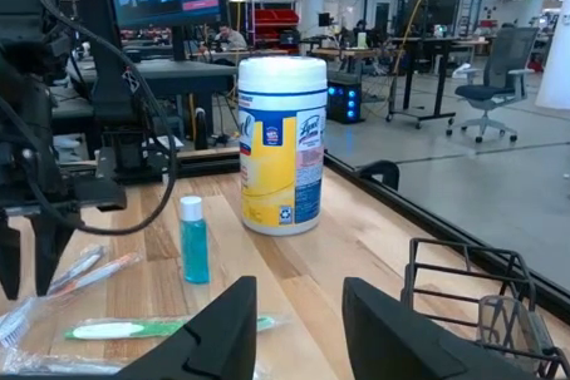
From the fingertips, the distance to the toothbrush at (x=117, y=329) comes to 29.8 centimetres.
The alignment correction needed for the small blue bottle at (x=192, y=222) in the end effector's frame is 8.0 centimetres to the left and 8.9 centimetres down.
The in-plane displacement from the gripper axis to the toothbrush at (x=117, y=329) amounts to 13.9 centimetres to the left and 16.0 centimetres down.
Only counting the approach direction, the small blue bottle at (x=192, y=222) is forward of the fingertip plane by 29.0 centimetres.
